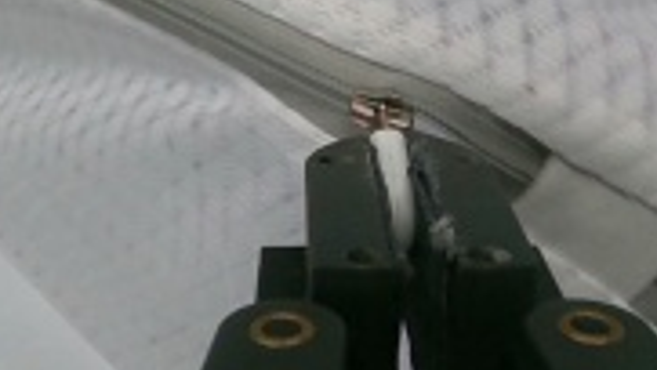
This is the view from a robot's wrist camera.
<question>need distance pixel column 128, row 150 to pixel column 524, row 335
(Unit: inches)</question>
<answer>Approximately 4.6 inches.</answer>
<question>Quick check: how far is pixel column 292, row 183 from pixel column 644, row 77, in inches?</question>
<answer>Approximately 2.9 inches.</answer>
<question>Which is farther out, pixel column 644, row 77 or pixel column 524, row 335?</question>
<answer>Pixel column 644, row 77.</answer>
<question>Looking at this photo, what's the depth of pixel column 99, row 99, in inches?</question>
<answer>Approximately 6.8 inches.</answer>
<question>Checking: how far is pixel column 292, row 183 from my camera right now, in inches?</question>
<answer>Approximately 6.2 inches.</answer>
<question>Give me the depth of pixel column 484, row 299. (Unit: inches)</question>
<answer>Approximately 3.0 inches.</answer>
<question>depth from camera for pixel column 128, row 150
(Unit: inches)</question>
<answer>Approximately 6.7 inches.</answer>
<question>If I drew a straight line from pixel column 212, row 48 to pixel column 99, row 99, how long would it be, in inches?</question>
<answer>Approximately 1.5 inches.</answer>
